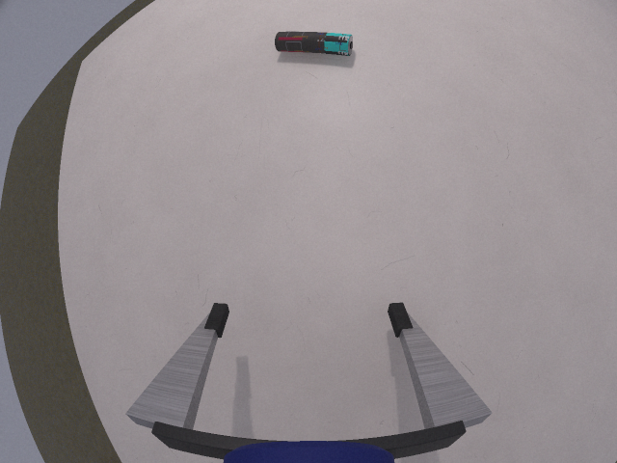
| point (446,117) L/R of the gripper | right |
| the battery located at (314,42) vertical displacement from fingertip boresight, wrist camera (centimeters) | up: 16.5 |
| wrist-cam vertical offset from the gripper's centerline to point (446,117) (centimeters) | up: 10.6 |
| side offset from the jaws to the battery located at (314,42) (centimeters) | right: 0.6 |
| remaining stroke from fingertips to point (559,84) (centimeters) | 10.0 |
| point (299,312) distance from fingertips (centimeters) | 2.7 |
| jaw tips to the battery located at (314,42) forward along the gripper's pointing direction (centimeters) | 13.9 |
